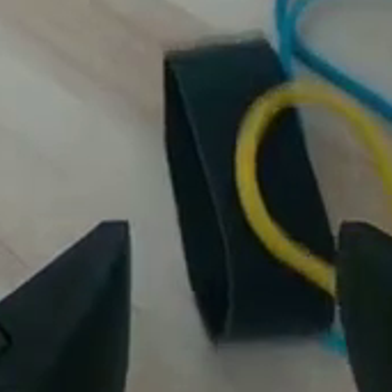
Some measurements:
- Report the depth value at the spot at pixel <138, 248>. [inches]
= 5.4
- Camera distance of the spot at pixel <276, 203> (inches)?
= 4.8
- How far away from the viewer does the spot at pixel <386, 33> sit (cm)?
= 15.4
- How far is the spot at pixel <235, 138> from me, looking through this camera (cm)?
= 12.7
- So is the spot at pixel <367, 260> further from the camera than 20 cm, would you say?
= No.
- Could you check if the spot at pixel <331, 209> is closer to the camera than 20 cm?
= Yes.
